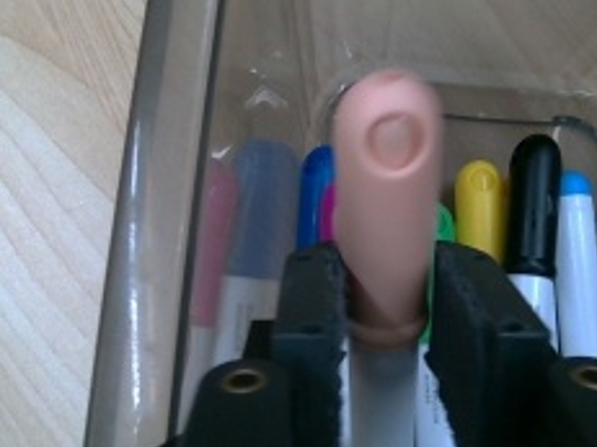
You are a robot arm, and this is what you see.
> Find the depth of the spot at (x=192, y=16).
The camera is 7.7 centimetres from the spot at (x=192, y=16).
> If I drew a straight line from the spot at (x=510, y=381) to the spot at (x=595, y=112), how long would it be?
Estimated: 17.4 centimetres.
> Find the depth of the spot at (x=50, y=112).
Estimated at 21.4 centimetres.
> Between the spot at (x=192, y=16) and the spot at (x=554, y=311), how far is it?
approx 14.5 centimetres
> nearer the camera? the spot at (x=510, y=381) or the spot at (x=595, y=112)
The spot at (x=510, y=381) is closer to the camera.
